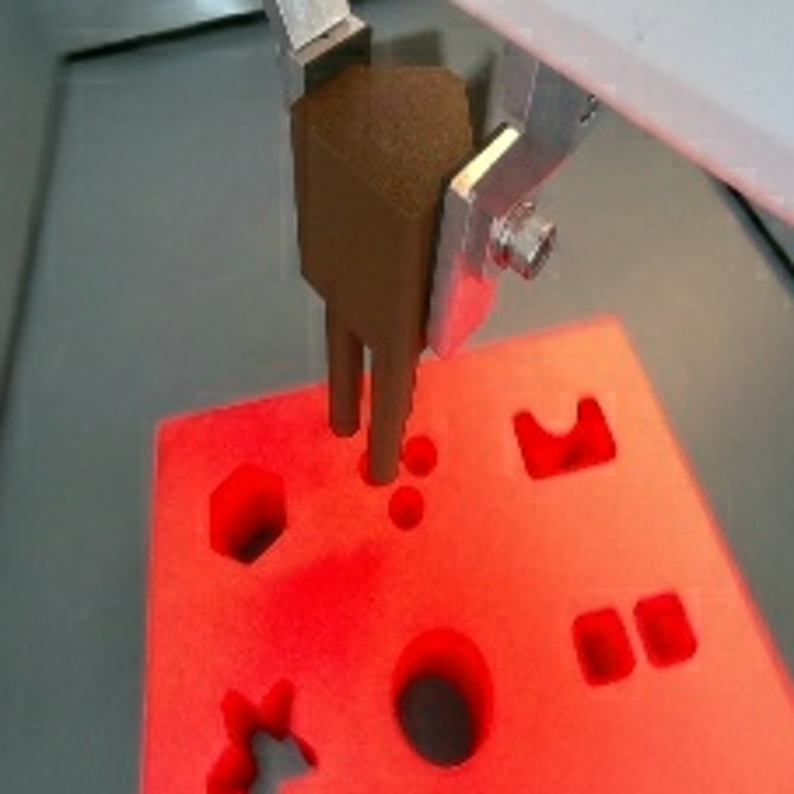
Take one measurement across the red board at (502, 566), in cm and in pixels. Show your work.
Physical span ~ 23.3 cm
Opposite edges: (152, 566), (732, 566)
Span in the image = 732 - 152 = 580 px
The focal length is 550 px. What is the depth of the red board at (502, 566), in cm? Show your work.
Distance = focal length * physical span / span in the image = 550 * 23.3 / 580 = 22.1 cm
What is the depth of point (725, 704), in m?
0.19
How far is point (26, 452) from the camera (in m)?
0.31
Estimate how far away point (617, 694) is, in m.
0.20
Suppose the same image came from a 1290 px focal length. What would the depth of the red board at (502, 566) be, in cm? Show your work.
Distance = focal length * physical span / span in the image = 1290 * 23.3 / 580 = 51.8 cm
